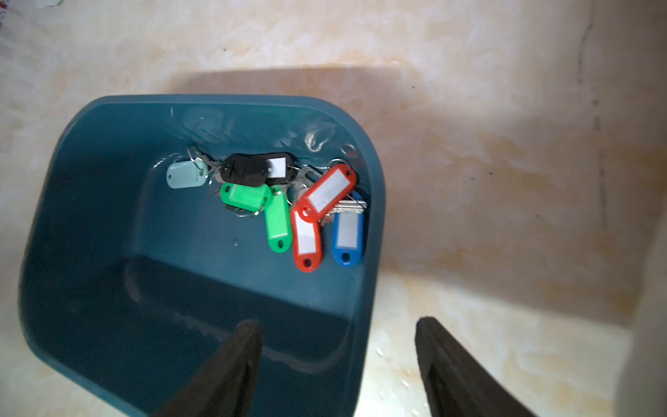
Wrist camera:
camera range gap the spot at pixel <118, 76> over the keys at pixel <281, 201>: 91 millimeters
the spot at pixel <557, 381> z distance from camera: 127 millimeters
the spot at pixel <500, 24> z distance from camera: 159 millimeters
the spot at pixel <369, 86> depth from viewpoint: 180 millimeters
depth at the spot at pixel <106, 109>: 171 millimeters
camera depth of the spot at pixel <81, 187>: 184 millimeters
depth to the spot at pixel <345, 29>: 193 millimeters
